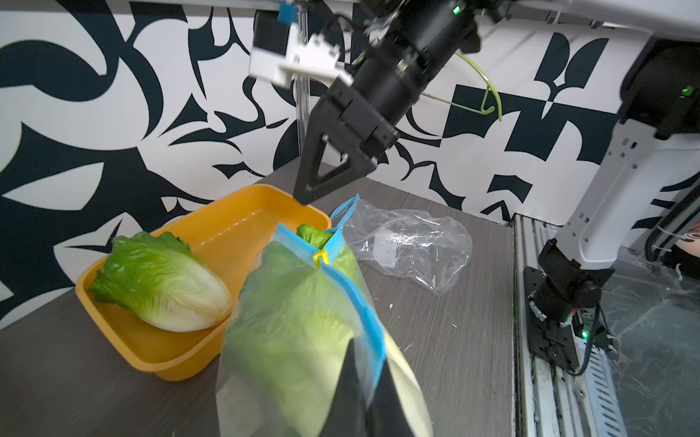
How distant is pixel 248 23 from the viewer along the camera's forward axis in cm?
60.1

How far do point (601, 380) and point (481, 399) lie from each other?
20.2cm

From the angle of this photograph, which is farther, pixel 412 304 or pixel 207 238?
pixel 207 238

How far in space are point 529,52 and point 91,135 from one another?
85.1cm

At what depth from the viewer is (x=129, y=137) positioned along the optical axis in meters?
0.473

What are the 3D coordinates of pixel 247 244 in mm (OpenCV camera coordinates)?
(-215, 51, 540)

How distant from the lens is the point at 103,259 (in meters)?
0.409

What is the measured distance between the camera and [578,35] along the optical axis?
0.478 m

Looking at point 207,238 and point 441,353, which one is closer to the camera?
point 441,353

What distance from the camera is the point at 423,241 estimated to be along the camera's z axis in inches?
21.19

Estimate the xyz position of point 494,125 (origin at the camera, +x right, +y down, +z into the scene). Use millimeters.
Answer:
(372, -224, 621)

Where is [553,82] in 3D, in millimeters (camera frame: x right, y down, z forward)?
(454, -284, 531)

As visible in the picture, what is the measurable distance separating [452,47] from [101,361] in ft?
1.842

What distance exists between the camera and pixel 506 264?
559mm

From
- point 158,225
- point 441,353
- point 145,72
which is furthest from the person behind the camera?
point 158,225

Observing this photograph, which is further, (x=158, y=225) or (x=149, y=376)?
(x=158, y=225)

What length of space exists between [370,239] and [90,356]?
473mm

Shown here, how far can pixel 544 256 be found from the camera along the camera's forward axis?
0.411 metres

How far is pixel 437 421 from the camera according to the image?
0.337 metres

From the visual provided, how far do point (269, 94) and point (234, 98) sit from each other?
122 millimetres

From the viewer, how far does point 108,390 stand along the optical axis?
1.133 feet

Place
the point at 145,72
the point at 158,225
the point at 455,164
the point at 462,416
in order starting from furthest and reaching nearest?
the point at 455,164, the point at 158,225, the point at 145,72, the point at 462,416

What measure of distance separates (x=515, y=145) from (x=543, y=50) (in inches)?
7.79
